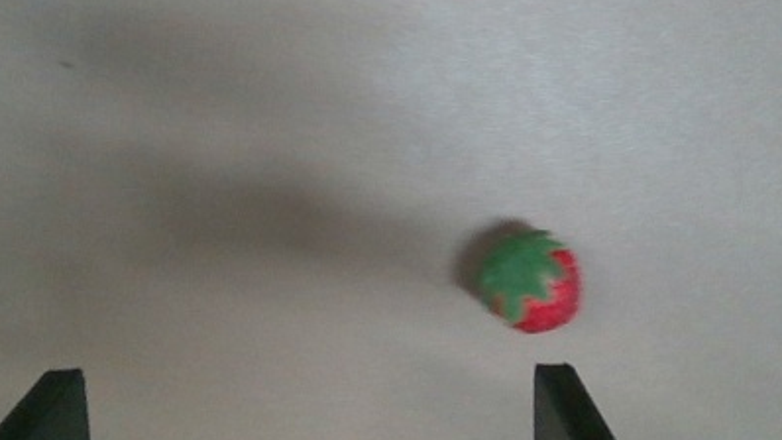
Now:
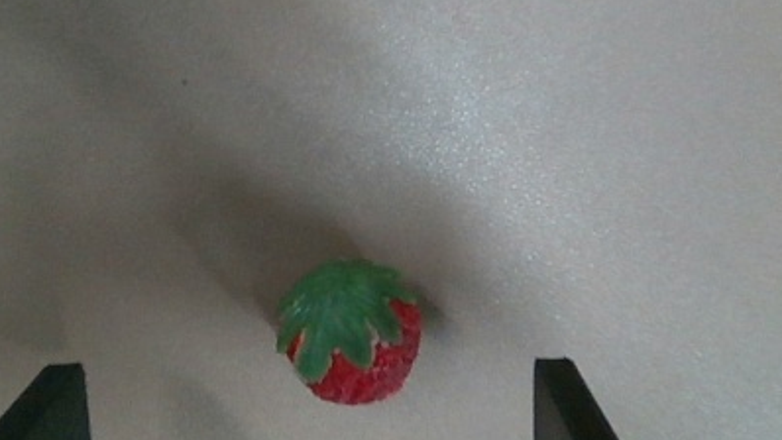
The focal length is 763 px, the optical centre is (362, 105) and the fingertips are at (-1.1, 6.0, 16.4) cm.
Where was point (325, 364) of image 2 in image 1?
[521, 308]
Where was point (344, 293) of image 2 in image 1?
[518, 258]
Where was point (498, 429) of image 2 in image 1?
[658, 319]
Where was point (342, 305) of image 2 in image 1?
[519, 266]
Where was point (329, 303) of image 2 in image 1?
[509, 268]
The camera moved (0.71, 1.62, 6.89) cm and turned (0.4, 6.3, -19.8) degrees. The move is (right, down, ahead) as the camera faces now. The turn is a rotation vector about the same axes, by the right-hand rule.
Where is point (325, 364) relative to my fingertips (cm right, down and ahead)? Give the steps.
Same point in image 1: (521, 308)
Lens distortion: small
Without the rotation = (521, 308) rotated by (-0.4, -6.3, 19.8) degrees = (359, 339)
Parallax in x = 359 - 325 = 34 px
Pixels from centre = 359 - 362 = -3 px
Depth = (focal length · move right - pixels from centre · move ahead) / parallax = (763 · 0.71 - (-3) · 6.89) / 34 = (541.73 - (-20.67)) / 34 = 562.4 / 34 = 16.5 cm
Right of the camera = (x - centre x) · depth / focal length = (325 - 362) · 16.5 / 763 = -0.8 cm
Down from the camera = (y - centre y) · depth / focal length = (364 - 105) · 16.5 / 763 = 5.6 cm
From the fingertips = (right, down, depth) - fingertips = (-0.8, 5.6, 16.5) - (-1.1, 6.0, 16.4) = (0.3, -0.4, 0.1) cm
Between the fingers? yes
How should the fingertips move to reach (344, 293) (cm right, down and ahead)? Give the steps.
Same point in image 1: (518, 258)
Lens distortion: small
Without the rotation = (518, 258) rotated by (-0.4, -6.3, 19.8) degrees = (373, 291)
Parallax in x = 373 - 344 = 29 px
Pixels from centre = 373 - 362 = 11 px
Depth = (focal length · move right - pixels from centre · move ahead) / parallax = (763 · 0.71 - 11 · 6.89) / 29 = (541.73 - 75.79) / 29 = 465.94 / 29 = 16.1 cm
Right of the camera = (x - centre x) · depth / focal length = (344 - 362) · 16.1 / 763 = -0.4 cm
Down from the camera = (y - centre y) · depth / focal length = (293 - 105) · 16.1 / 763 = 4.0 cm
From the fingertips = (right, down, depth) - fingertips = (-0.4, 4.0, 16.1) - (-1.1, 6.0, 16.4) = (0.7, -2.0, -0.3) cm
Between the fingers? no
